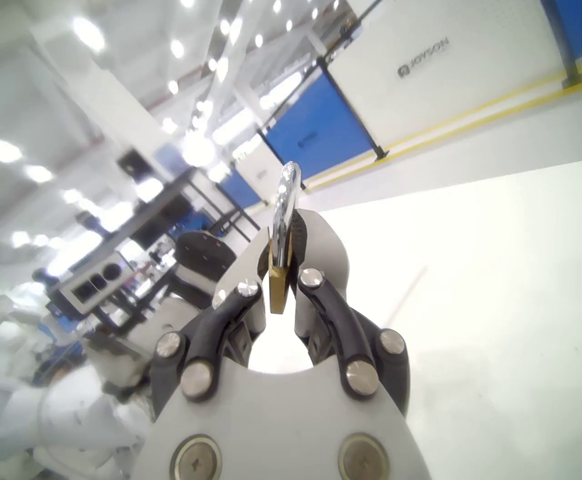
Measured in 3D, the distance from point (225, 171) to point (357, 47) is 3.48 meters.
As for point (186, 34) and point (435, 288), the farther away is point (186, 34).
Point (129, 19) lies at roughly 2.76 meters from the camera.
